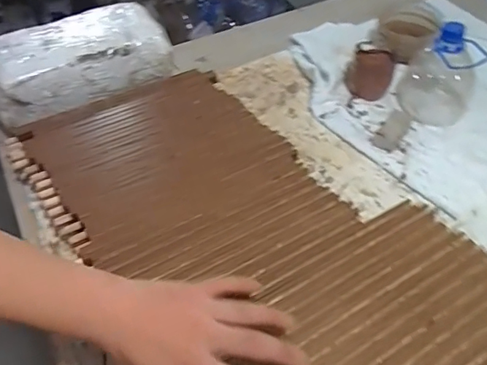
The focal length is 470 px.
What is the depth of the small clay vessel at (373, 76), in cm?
71.4
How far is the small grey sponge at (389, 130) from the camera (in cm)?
64.4
